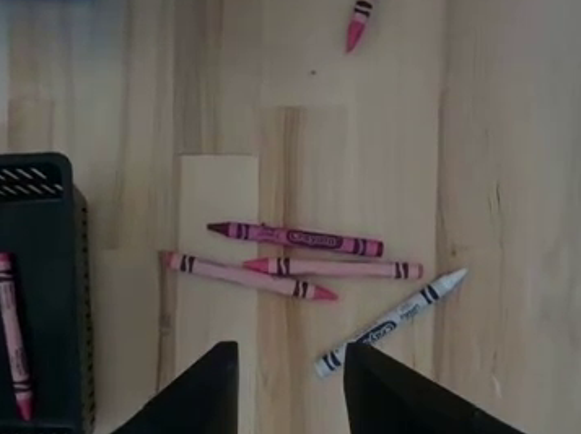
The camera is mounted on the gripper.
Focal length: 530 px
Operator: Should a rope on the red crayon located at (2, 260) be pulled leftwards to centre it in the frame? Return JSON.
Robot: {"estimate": "no"}
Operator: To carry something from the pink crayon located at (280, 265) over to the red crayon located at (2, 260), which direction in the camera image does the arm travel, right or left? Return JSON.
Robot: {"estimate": "left"}
